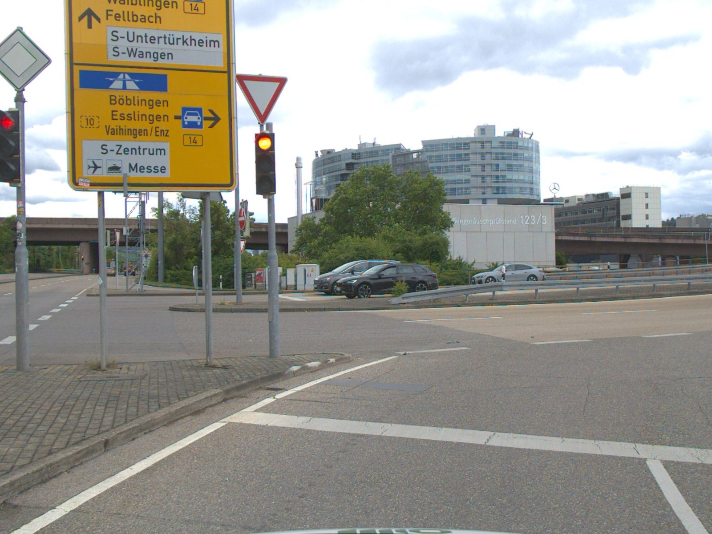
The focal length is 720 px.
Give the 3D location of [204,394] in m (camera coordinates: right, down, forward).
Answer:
(-1.60, 1.28, 7.59)

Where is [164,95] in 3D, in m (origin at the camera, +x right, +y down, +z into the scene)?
(-2.66, -2.28, 9.99)

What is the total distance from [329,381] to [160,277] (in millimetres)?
56778

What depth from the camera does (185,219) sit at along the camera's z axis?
6425 centimetres

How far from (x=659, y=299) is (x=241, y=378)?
74.3ft

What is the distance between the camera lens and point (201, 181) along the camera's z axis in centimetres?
1012

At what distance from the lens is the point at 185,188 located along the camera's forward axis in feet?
33.0

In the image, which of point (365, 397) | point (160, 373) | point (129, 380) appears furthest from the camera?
point (160, 373)

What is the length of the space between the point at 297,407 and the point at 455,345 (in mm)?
6614

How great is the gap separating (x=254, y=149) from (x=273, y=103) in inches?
35.7

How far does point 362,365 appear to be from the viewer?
1097cm

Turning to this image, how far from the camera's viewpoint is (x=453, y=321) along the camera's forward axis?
19.3m

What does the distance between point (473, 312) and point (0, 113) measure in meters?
15.9

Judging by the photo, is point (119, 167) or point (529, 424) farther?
point (119, 167)

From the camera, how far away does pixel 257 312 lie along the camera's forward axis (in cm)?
2317

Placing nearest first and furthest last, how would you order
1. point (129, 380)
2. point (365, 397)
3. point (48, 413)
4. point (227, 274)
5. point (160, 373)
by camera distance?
1. point (48, 413)
2. point (365, 397)
3. point (129, 380)
4. point (160, 373)
5. point (227, 274)

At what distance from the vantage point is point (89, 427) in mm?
6105

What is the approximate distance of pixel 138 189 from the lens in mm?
9870

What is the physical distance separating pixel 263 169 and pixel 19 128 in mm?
3363

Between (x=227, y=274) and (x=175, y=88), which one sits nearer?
(x=175, y=88)

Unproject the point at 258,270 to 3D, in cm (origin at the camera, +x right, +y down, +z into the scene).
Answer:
(-712, 24, 5252)

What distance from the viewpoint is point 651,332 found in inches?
633

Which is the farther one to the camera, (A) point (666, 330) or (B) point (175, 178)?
(A) point (666, 330)
